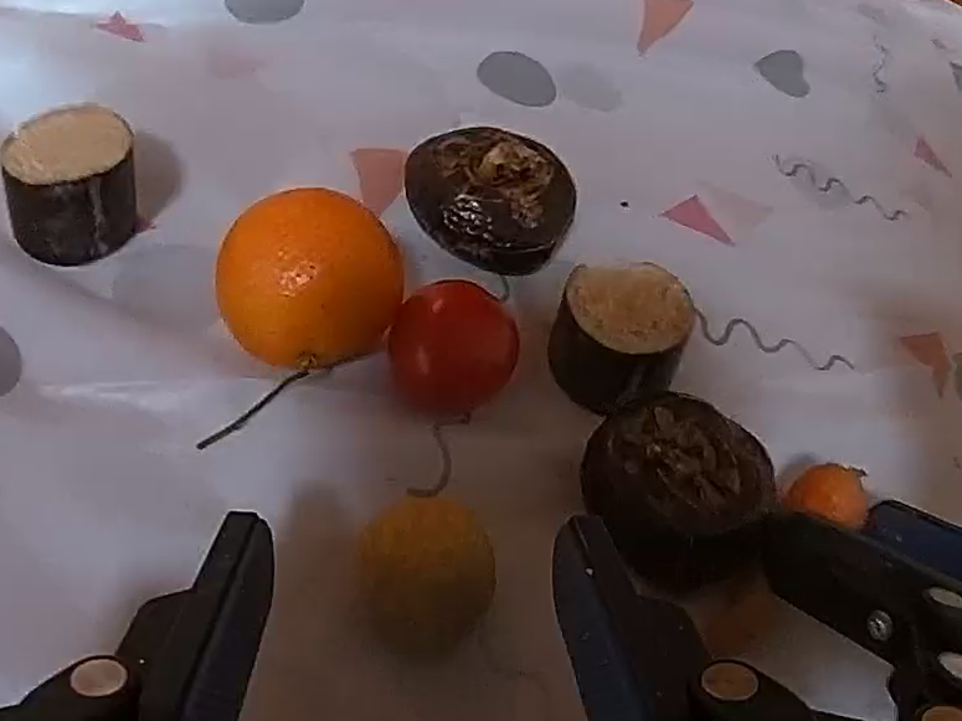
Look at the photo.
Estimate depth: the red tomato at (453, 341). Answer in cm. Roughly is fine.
16
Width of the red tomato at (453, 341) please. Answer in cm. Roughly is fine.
3
